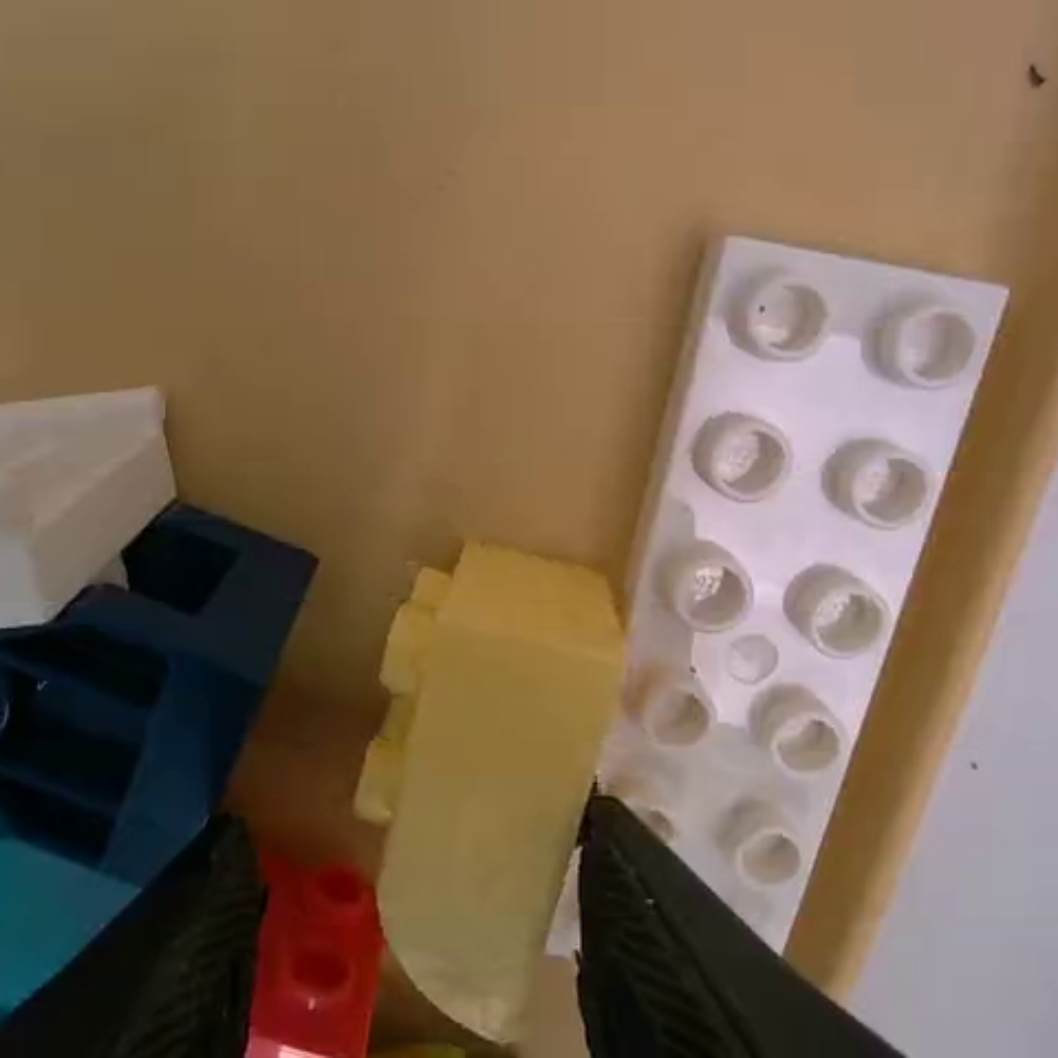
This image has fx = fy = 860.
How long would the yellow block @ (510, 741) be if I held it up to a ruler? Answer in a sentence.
In real life, the yellow block @ (510, 741) is about 5.3cm long.
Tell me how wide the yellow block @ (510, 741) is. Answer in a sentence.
The span of the yellow block @ (510, 741) from edge to edge is 2.4cm.
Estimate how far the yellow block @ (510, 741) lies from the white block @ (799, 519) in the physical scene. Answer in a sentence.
In the real scene, the white block @ (799, 519) and the yellow block @ (510, 741) are separated by 4.5cm, point to point.
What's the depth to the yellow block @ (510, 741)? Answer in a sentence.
The estimated depth of the yellow block @ (510, 741) from the camera is 9.1cm.
